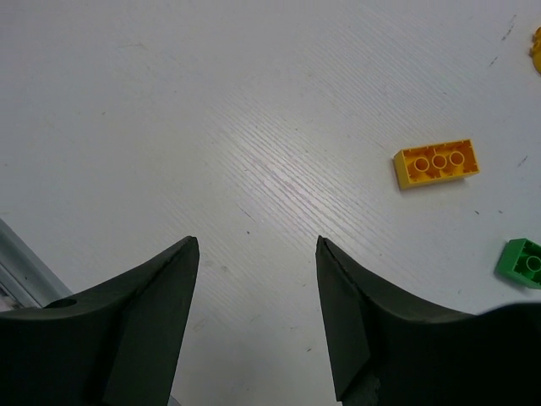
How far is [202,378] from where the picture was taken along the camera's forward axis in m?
0.28

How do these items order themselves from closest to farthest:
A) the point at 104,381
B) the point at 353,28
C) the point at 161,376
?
the point at 104,381
the point at 161,376
the point at 353,28

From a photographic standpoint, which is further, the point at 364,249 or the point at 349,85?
the point at 349,85

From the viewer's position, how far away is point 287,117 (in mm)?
316

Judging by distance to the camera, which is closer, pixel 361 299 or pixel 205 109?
pixel 361 299

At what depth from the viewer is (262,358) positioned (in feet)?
0.92

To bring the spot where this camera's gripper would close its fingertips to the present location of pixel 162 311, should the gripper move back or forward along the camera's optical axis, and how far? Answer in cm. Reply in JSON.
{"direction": "back", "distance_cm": 4.6}

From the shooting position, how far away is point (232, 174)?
0.31m

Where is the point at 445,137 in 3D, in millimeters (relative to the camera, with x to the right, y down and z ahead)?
(167, -67, 313)

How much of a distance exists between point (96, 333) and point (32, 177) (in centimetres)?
31.1

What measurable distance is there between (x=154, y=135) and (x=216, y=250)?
12.5 cm

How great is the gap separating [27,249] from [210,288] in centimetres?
17.0

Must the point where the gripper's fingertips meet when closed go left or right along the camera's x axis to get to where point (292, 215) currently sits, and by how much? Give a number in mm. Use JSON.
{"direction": "right", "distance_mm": 25}

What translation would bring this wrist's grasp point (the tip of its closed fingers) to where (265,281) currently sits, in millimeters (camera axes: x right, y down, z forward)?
(1, 48, 141)

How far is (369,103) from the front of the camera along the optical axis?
12.54 inches

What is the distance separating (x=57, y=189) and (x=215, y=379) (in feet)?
0.73

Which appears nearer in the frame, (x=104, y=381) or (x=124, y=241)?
(x=104, y=381)

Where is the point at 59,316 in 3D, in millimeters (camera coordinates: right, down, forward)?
(-39, 20, 60)

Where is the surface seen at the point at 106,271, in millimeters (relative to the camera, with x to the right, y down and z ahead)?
(-146, 56, 292)

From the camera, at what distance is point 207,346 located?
0.923 ft

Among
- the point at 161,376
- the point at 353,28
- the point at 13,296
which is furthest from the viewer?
the point at 353,28

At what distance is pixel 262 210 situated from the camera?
0.30 metres

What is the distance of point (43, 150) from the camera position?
0.31 metres

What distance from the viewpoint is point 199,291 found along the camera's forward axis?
289 millimetres

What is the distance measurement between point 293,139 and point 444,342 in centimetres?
27.9

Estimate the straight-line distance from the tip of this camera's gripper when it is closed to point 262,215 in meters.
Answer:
0.15

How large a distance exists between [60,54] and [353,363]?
1.269 ft
